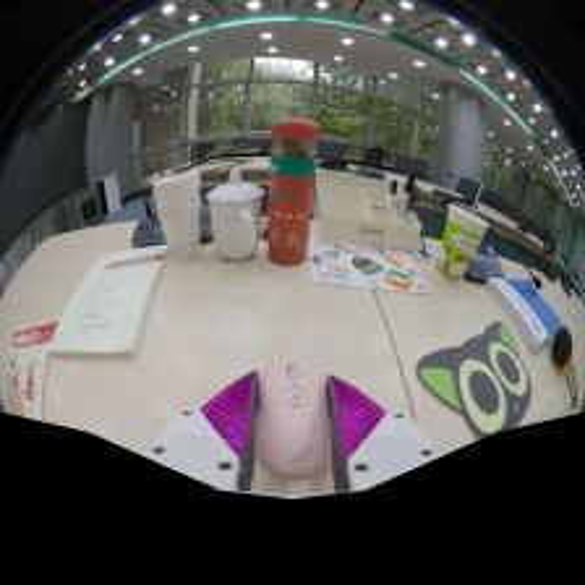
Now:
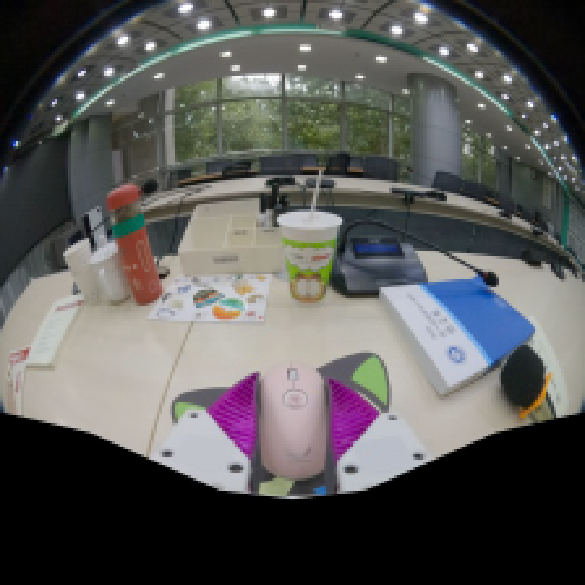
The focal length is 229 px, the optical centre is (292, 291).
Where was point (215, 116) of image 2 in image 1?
[243, 95]
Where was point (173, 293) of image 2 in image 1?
[323, 257]
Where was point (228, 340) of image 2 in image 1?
[420, 308]
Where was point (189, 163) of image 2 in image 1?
[212, 138]
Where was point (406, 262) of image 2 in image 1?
[491, 260]
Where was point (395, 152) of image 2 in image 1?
[419, 152]
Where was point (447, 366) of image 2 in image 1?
[535, 333]
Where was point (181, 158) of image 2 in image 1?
[204, 132]
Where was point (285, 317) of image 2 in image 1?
[445, 291]
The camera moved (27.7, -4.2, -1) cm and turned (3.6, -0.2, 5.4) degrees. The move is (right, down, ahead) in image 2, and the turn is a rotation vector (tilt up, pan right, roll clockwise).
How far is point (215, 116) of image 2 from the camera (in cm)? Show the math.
In image 1: (243, 95)
Lens distortion: too large to triangulate
Depth by eye ≈ 357.0 cm
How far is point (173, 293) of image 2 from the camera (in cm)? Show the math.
In image 1: (323, 257)
Lens distortion: too large to triangulate
Depth by eye ≈ 39.7 cm
